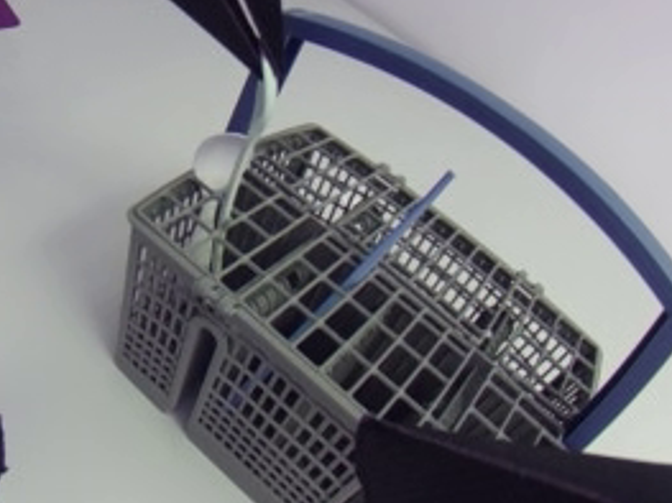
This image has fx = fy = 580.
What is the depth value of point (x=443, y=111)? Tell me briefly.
The camera sees point (x=443, y=111) at a depth of 73.3cm.

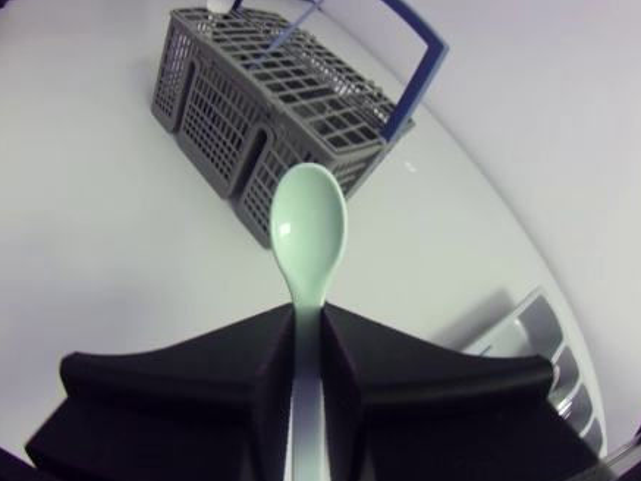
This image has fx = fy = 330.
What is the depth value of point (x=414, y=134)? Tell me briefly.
The camera sees point (x=414, y=134) at a depth of 59.1cm.

